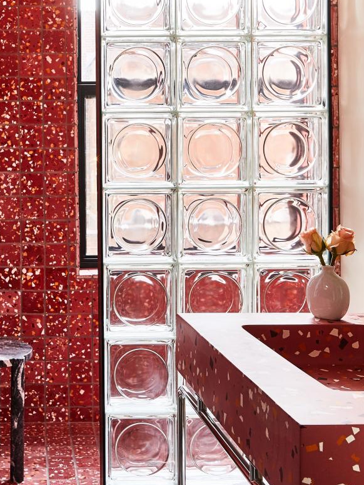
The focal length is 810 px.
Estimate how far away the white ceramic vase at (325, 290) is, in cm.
183.5
